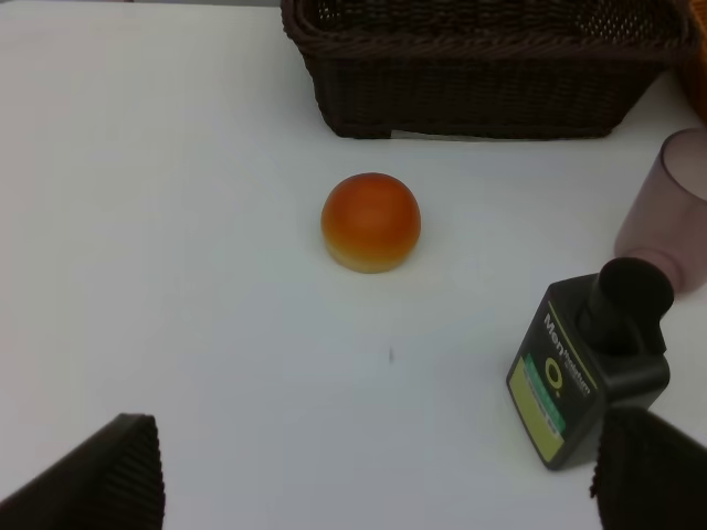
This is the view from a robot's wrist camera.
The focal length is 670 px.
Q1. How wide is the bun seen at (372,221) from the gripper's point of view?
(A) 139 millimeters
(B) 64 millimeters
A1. B

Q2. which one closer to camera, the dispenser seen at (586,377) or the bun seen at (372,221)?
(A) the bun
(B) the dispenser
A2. B

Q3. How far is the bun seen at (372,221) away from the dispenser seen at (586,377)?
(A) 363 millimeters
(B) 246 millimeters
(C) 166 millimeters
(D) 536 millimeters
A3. C

